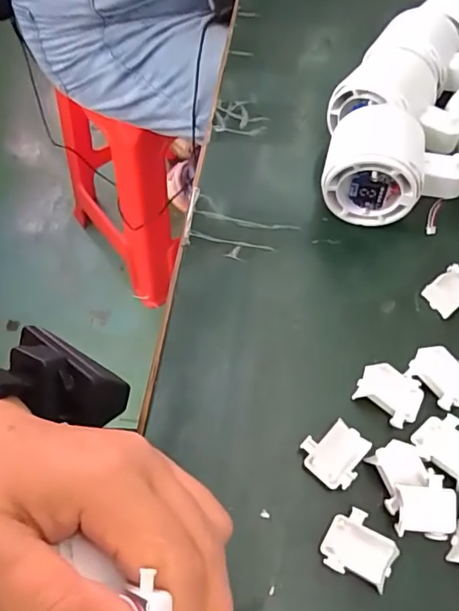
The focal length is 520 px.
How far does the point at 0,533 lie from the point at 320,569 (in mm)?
150

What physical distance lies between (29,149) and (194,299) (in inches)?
61.94

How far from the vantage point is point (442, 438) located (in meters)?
0.27

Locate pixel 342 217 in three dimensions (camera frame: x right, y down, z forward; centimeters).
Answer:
(7.4, -5.7, 34.1)

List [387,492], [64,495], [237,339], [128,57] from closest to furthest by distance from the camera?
1. [64,495]
2. [387,492]
3. [237,339]
4. [128,57]

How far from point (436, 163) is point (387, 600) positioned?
0.799 feet

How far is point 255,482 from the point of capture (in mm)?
260

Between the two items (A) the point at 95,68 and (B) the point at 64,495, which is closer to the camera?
(B) the point at 64,495

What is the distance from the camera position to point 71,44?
0.68 metres

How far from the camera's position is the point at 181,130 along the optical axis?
72.9 cm

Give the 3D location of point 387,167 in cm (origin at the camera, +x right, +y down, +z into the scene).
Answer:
(9.0, -7.9, 29.8)

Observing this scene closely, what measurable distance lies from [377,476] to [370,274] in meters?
0.13

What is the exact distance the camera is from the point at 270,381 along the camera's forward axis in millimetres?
291

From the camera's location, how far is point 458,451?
0.856ft

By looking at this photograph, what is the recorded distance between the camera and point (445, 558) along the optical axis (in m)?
0.24

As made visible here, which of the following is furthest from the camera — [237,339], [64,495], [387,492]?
[237,339]

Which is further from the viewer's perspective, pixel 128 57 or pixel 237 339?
pixel 128 57

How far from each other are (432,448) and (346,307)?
0.09 metres

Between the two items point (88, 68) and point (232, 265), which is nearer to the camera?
point (232, 265)

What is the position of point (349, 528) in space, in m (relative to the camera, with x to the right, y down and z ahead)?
(0.057, 0.107, 0.245)

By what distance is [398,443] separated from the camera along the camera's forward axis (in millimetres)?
270

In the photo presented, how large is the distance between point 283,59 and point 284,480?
332 millimetres

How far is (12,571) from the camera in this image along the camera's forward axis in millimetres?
154
